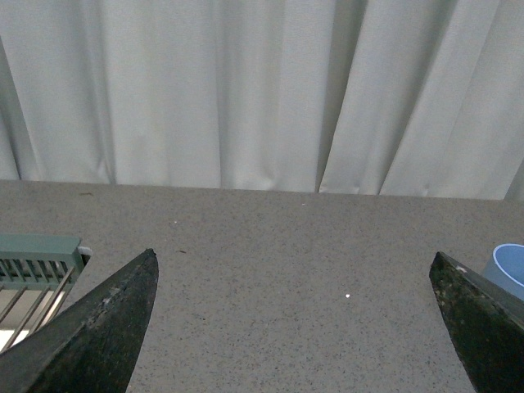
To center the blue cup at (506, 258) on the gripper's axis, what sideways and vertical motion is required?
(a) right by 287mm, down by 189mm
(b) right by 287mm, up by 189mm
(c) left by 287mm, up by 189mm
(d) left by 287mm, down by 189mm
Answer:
a
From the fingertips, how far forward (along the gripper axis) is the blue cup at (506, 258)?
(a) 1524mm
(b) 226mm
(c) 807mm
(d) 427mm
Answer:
b
